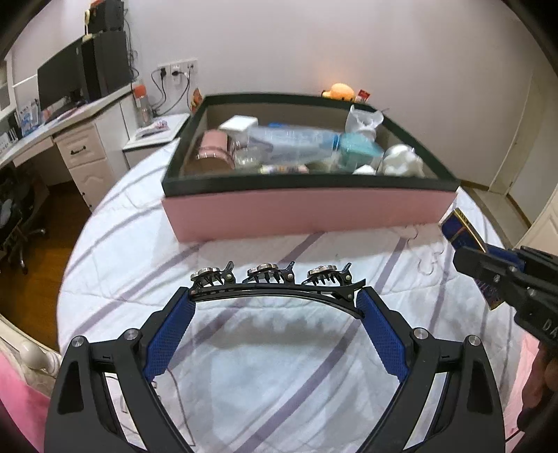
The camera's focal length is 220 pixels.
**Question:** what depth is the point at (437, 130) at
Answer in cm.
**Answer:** approx. 130.1 centimetres

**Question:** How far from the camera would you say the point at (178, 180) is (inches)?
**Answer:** approx. 5.0 inches

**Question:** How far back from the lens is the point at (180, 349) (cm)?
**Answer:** approx. 10.7 centimetres

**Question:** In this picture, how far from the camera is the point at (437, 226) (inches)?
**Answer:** approx. 7.7 inches

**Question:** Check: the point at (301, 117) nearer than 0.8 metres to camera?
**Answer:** yes

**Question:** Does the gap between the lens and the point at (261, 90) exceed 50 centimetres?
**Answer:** yes

